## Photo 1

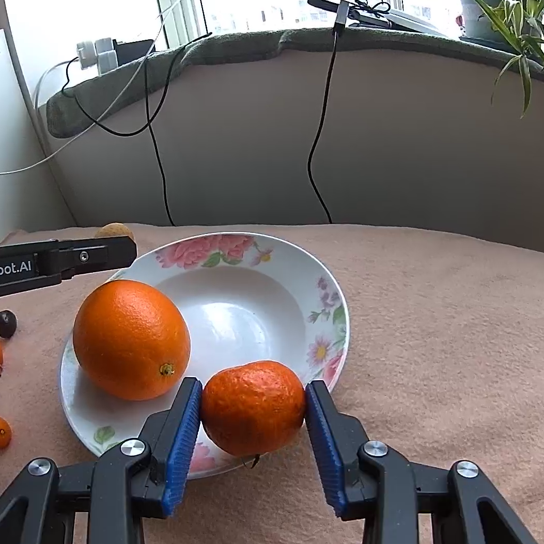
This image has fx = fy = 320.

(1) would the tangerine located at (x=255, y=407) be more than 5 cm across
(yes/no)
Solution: no
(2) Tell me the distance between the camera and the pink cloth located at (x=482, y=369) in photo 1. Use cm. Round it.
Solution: 16 cm
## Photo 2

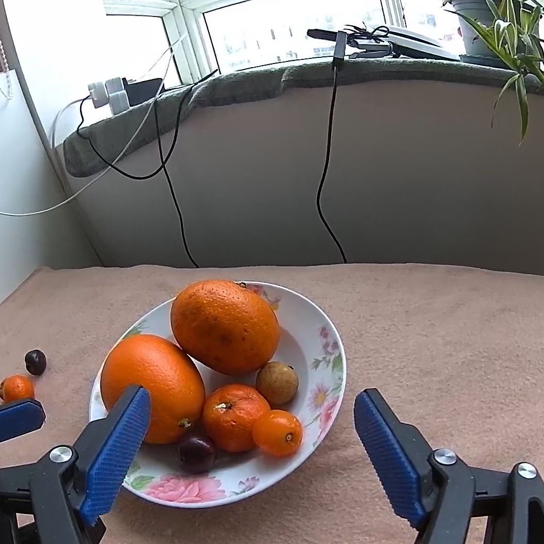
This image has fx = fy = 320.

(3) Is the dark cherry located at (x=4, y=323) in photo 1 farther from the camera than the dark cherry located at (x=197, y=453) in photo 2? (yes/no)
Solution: yes
